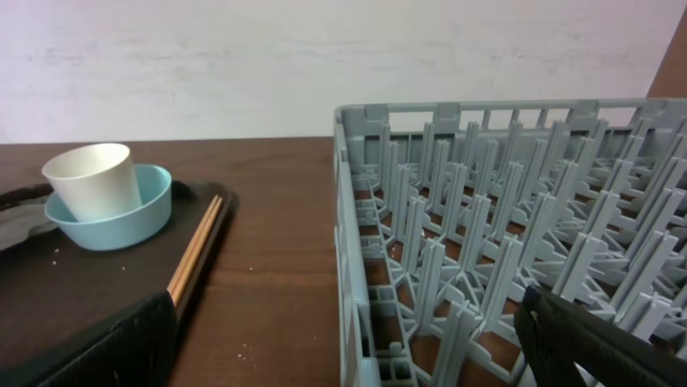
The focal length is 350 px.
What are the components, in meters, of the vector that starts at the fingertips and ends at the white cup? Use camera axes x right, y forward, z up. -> (-0.229, 0.241, 0.028)
